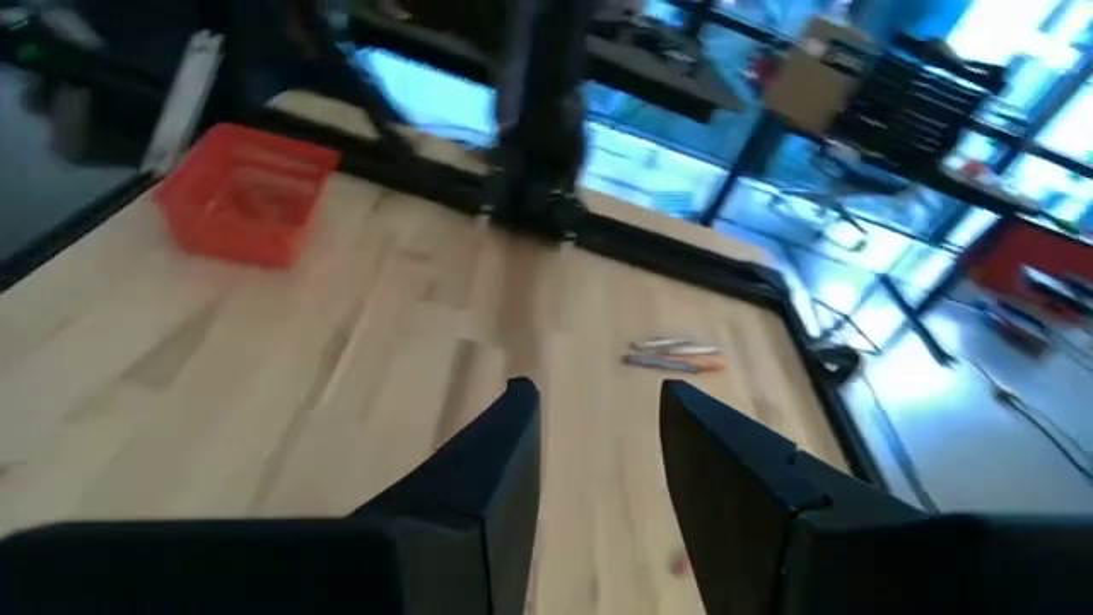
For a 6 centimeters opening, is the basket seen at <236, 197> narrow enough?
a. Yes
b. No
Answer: b. No
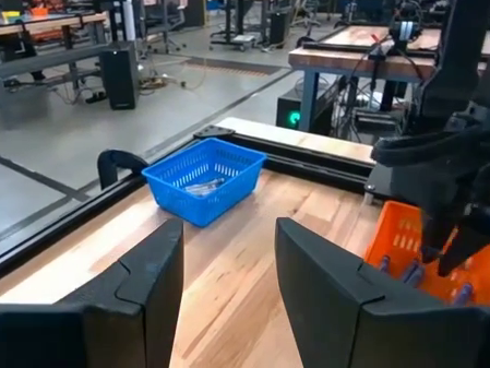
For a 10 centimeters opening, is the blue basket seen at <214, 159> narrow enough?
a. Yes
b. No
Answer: b. No
